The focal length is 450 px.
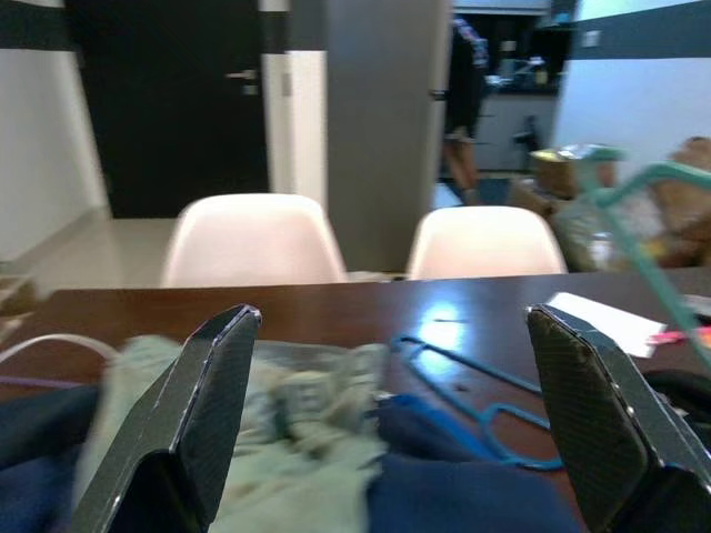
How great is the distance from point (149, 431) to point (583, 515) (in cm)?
7.8

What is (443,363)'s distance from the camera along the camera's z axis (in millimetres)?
526

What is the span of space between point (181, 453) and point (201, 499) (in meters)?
0.01

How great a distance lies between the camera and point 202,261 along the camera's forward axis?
805mm

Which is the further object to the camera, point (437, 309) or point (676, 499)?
point (437, 309)

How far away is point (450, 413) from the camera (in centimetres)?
44.8

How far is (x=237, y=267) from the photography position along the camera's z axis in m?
0.81

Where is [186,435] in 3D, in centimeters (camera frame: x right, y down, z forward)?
(-2.6, 2.6, 6.9)

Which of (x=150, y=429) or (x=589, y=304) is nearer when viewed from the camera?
(x=150, y=429)

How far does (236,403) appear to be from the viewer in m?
0.09

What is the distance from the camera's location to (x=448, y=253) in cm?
86.3

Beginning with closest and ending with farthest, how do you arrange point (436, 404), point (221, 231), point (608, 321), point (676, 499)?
point (676, 499) < point (436, 404) < point (608, 321) < point (221, 231)

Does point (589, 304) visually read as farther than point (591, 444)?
Yes

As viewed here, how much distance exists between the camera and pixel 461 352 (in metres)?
0.55

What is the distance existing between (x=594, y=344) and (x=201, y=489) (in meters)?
0.07

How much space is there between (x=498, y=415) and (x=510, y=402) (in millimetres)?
28

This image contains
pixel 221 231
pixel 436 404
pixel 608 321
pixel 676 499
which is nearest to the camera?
pixel 676 499

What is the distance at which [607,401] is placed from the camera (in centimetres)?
7.7

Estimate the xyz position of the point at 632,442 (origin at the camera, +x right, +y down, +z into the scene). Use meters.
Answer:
(0.042, 0.027, 0.069)

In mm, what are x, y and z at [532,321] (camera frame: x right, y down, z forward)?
(43, 14, 112)

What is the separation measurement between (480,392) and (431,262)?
40.0 centimetres

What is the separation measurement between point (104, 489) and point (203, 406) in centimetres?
1.8

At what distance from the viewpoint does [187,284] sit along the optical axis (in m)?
0.80
